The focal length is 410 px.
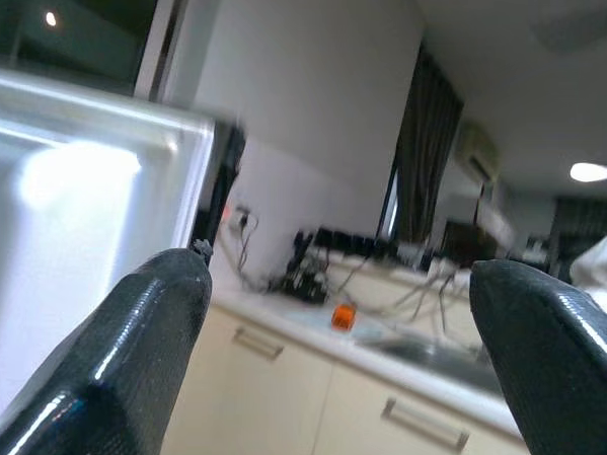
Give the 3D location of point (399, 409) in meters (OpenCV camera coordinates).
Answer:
(0.207, 0.393, 0.880)

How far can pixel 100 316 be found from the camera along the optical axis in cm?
6.5

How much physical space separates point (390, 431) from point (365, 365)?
0.143 metres

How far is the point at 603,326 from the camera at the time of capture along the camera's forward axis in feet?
0.215

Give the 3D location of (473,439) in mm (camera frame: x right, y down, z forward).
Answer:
(339, 422, 814)

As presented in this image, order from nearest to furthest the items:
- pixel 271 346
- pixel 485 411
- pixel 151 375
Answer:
pixel 151 375 → pixel 485 411 → pixel 271 346

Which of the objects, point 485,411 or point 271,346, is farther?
point 271,346

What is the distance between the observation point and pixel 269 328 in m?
1.081

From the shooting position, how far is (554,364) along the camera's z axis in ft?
0.225

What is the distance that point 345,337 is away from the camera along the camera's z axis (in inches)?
40.03

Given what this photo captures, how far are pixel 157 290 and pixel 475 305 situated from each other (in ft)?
0.240

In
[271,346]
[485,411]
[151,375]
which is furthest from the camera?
[271,346]

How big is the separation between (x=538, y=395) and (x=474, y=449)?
89.3 centimetres

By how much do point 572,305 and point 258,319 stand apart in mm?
1073

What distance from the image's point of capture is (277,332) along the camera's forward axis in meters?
1.064

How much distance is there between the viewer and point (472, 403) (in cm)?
82.6

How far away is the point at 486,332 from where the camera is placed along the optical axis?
0.308 ft

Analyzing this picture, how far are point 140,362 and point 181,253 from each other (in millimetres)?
32

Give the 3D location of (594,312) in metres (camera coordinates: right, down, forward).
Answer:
(0.049, 0.014, 0.069)

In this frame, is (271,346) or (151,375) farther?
(271,346)

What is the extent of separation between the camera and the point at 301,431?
95.7cm
